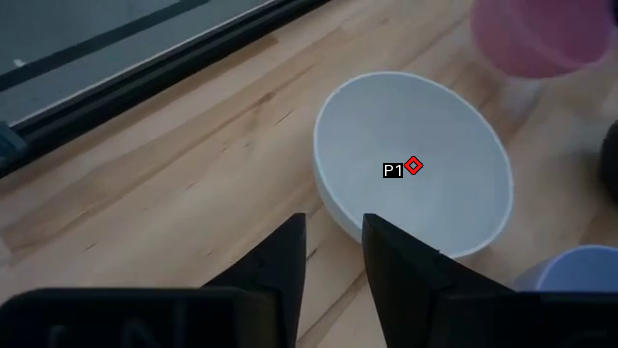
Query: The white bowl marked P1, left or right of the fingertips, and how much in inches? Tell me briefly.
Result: 3 inches right, approximately.
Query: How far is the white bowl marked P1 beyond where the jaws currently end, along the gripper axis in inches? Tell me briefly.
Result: Approx. 7 inches.
